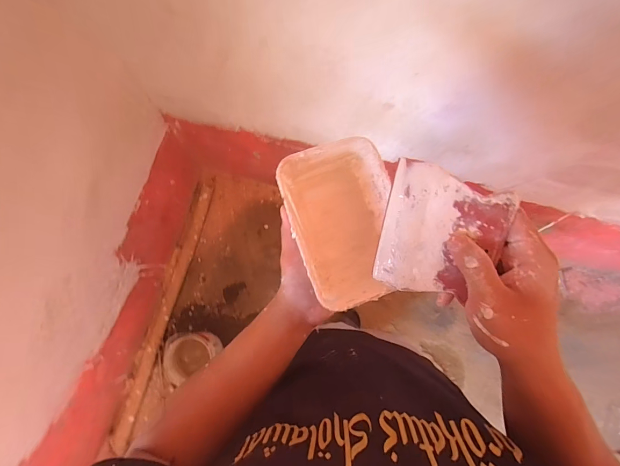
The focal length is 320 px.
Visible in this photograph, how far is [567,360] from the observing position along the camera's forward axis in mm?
1445

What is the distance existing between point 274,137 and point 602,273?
1.55 metres

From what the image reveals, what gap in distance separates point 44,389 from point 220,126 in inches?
35.76

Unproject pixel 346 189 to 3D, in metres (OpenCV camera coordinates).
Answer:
(0.045, -0.054, 0.398)

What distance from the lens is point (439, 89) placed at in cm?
64.4

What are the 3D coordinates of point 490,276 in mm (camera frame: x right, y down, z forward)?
(138, 34, 247)

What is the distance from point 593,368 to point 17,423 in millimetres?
2076

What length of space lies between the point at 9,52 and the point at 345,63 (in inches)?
25.82

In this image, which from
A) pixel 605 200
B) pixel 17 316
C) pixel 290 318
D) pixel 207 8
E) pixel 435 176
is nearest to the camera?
pixel 435 176

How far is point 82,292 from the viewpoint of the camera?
3.000 feet

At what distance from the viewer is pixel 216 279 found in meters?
1.44

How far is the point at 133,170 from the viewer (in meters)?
1.02

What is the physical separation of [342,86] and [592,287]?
59.35 inches

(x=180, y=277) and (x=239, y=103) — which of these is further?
(x=180, y=277)

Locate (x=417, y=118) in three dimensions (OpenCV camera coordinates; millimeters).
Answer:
(247, -264, 743)

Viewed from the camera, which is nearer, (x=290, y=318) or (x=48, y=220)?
(x=290, y=318)

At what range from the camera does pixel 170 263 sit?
139.4cm

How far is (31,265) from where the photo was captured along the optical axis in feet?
2.52

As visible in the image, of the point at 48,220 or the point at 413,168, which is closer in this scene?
the point at 413,168

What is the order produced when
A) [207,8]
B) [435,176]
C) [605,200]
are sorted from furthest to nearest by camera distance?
[605,200], [207,8], [435,176]

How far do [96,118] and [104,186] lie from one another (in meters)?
0.19

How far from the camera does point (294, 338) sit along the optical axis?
375 mm

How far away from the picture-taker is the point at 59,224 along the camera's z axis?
81.9 centimetres
